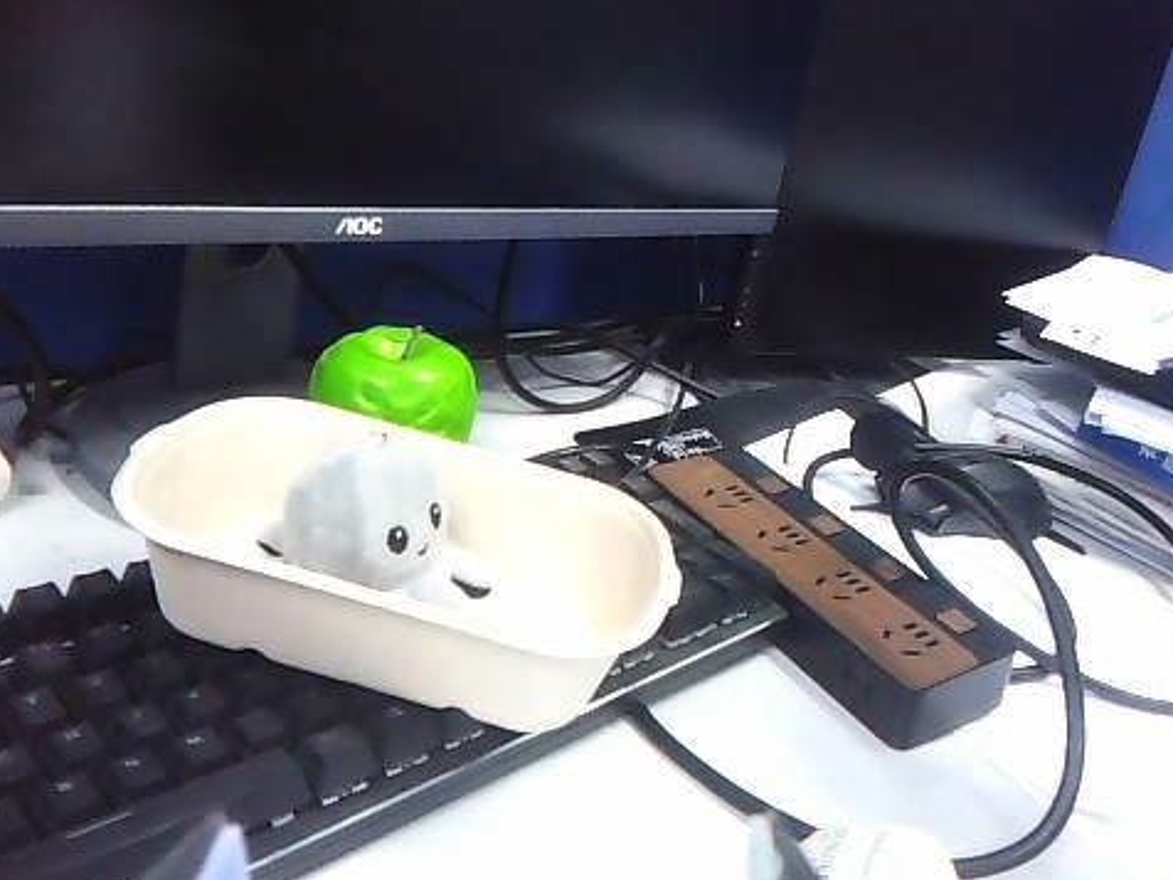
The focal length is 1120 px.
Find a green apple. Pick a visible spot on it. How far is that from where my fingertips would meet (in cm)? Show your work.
Where the fingertips would meet: at (490, 833), depth ≈ 9.5 cm
Green apple: at (390, 370), depth ≈ 51.8 cm
Forward = object depth − fingertip depth = 51.8 − 9.5 = 42.3 cm
Right of the fingertips ≈ -8.8 cm
Down from the fingertips ≈ -4.4 cm
Distance = √(forward² + right² + down²) = √(42.3² + (-8.8)² + (-4.4)²) = 43.4 cm
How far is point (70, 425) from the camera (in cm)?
55.3
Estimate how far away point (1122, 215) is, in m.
0.92
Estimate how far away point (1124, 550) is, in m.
0.68
